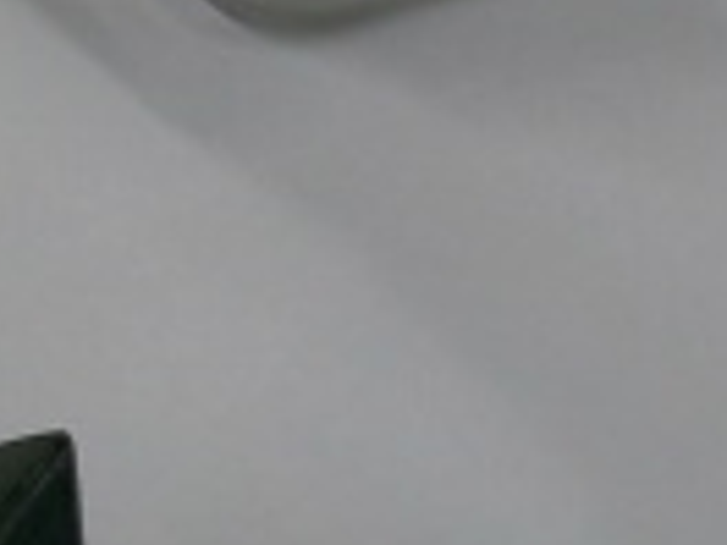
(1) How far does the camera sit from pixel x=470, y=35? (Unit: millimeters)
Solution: 252 mm
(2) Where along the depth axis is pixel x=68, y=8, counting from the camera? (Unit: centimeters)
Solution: 23.7 cm
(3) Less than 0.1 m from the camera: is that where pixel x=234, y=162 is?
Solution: No
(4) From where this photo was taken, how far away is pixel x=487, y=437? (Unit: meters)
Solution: 0.174 m
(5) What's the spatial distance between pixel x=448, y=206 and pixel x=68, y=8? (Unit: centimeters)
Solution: 8.4 cm
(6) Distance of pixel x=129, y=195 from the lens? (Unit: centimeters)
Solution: 20.0 cm
